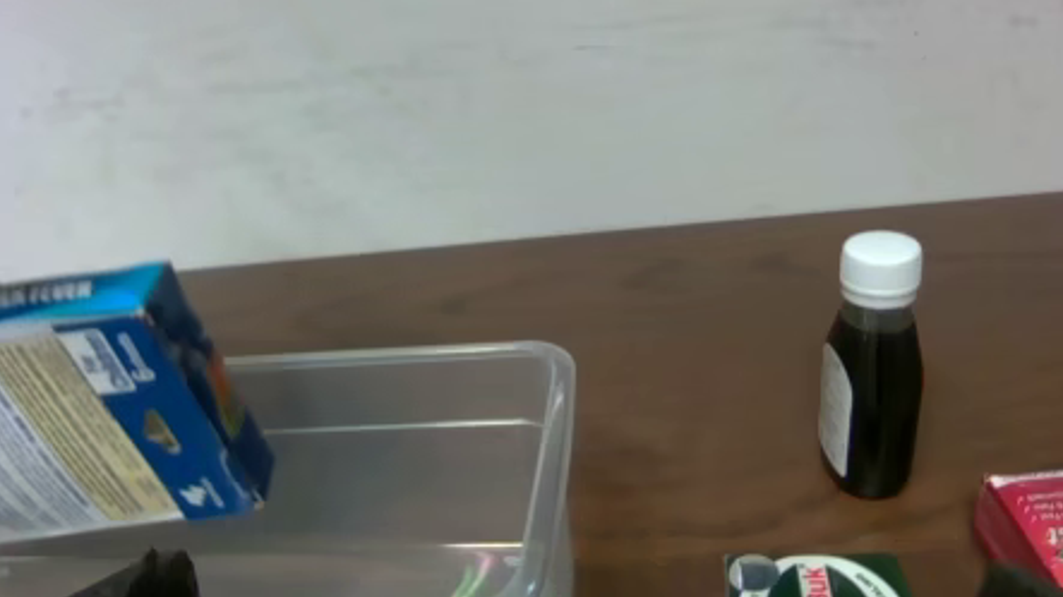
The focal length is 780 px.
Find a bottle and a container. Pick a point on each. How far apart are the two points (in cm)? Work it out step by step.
Bottle: at (869, 382), depth ≈ 31.0 cm
Container: at (389, 586), depth ≈ 32.6 cm
Offset in the image plane ≈ 21.4 cm
Depth offset = 32.6 - 31.0 = 1.6 cm
Straight-line distance = √(offset in the image plane² + depth offset²) = √(21.4² + 1.6²) = 21.5 cm
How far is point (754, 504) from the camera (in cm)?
34.5
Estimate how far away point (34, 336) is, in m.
0.226
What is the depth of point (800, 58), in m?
0.538
